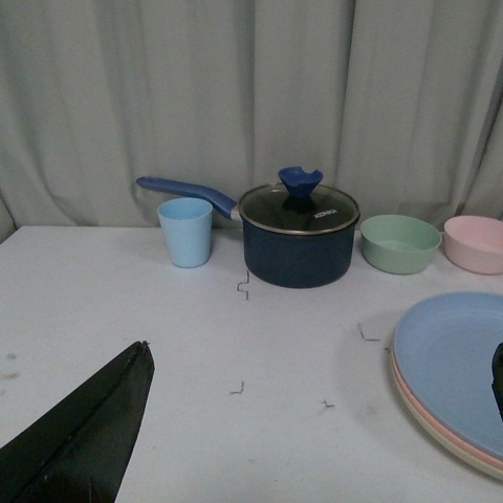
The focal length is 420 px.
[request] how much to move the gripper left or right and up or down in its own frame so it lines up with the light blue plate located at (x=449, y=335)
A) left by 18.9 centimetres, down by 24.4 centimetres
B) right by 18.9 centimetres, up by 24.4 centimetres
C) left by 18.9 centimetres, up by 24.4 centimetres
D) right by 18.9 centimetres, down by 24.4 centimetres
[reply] D)
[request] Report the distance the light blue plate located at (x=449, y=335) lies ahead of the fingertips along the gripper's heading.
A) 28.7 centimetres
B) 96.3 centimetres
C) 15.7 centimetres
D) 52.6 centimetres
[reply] A)
